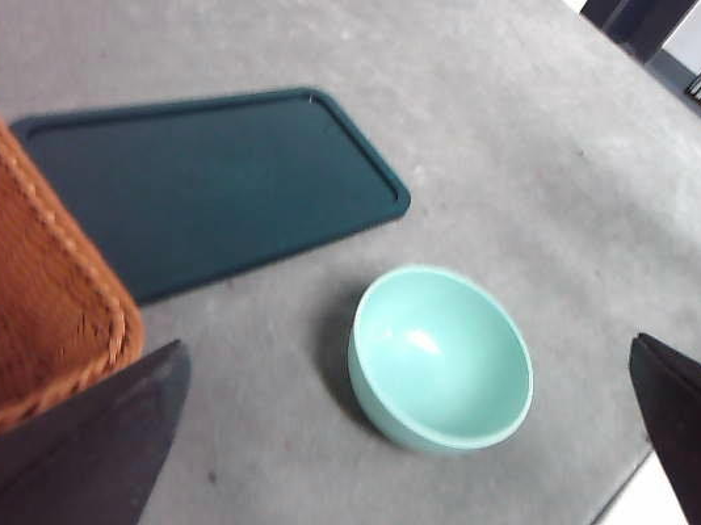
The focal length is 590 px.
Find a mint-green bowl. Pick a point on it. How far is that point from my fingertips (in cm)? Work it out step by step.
Where the fingertips would meet: pixel (417, 353), depth ≈ 12.3 cm
Mint-green bowl: pixel (441, 357), depth ≈ 41.4 cm
Forward = object depth - fingertip depth = 41.4 - 12.3 = 29.1 cm
Right of the fingertips ≈ 1.9 cm
Down from the fingertips ≈ 7.3 cm
Distance = √(forward² + right² + down²) = √(29.1² + 1.9² + 7.3²) = 30.1 cm
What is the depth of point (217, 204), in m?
0.425
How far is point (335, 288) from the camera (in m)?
0.426
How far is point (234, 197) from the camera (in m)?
0.435
